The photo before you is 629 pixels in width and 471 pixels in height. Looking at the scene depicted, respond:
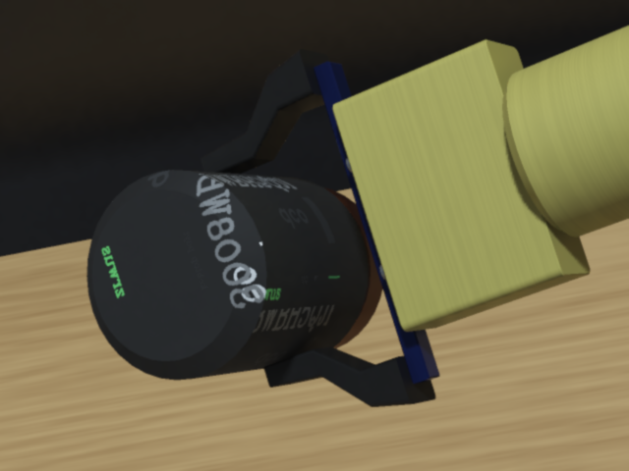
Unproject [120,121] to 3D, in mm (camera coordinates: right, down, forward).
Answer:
(-115, -68, 1033)

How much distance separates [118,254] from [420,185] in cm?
9.2

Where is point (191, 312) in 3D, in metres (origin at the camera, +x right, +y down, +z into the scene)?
(-0.036, 0.022, 0.507)

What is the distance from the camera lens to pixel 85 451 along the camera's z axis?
0.915 m

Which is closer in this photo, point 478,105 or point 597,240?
point 478,105

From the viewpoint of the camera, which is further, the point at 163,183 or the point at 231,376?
the point at 231,376

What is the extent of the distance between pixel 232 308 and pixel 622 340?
0.420m

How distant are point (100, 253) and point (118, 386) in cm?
42.7

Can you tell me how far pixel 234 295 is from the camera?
1.643 ft

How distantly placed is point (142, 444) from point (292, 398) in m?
0.081

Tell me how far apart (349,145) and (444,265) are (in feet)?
0.154

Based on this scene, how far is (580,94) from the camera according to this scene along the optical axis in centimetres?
47.8

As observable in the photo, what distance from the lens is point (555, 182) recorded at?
48.3 cm

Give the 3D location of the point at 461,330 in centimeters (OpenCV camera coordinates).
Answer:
(7.6, 4.9, 90.9)

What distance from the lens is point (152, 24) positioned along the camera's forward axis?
980mm

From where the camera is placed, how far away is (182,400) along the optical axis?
92.3cm

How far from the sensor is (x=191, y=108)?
1028 mm

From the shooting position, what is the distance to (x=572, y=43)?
1.001 meters

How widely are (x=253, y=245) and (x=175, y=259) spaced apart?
0.080 ft

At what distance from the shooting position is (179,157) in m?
1.057

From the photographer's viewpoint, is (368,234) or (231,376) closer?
(368,234)
